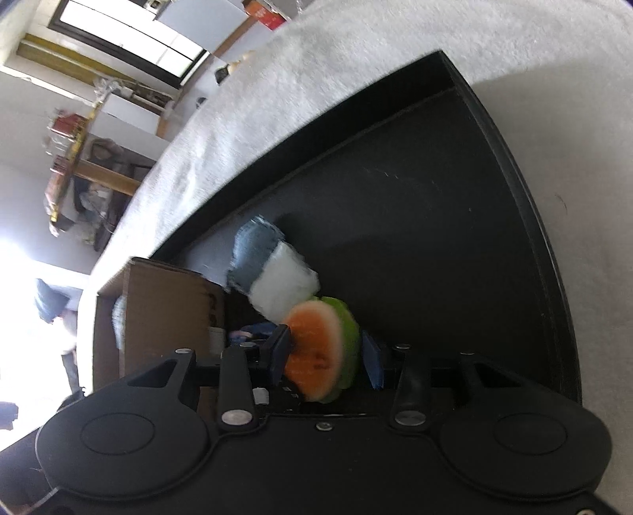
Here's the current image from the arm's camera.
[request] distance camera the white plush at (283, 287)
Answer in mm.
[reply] 164 mm.
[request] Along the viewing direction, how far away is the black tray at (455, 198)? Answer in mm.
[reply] 134 mm.
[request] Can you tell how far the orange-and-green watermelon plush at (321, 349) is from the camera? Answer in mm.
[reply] 134 mm.
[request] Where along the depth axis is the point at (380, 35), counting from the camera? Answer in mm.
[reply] 209 mm.
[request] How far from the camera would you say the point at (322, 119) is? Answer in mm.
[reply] 174 mm.
